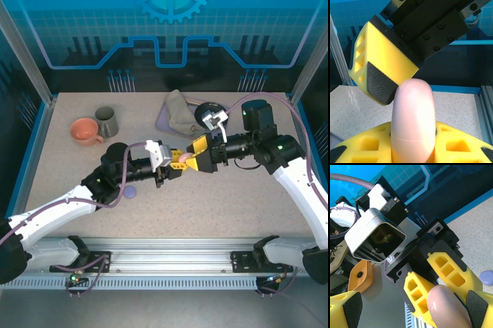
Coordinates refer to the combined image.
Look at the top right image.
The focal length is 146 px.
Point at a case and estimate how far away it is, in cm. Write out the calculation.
Location: (413, 119)
Opposite edges: (391, 122), (435, 122)
Size in the image = 435 - 391 = 44 px
Real size ~ 1.9 cm
Depth = focal length * real size / size in the image = 146 * 1.9 / 44 = 6.3 cm
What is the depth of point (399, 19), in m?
0.14
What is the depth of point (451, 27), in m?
0.12
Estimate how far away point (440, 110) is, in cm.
56.0
